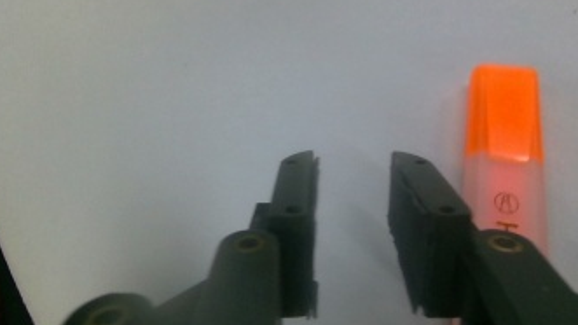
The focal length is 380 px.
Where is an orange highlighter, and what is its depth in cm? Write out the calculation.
Location: (503, 163)
Edge pixels: (465, 159), (542, 159)
Size in pixels = 542 - 465 = 77 px
Real size ~ 2.4 cm
Distance from the camera = focal length * real size / size in pixels = 380 * 2.4 / 77 = 11.8 cm
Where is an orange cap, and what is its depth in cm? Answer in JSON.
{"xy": [503, 131], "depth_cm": 12.8}
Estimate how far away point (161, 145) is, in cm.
16.2
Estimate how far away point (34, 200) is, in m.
0.159
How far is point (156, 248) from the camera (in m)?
0.141
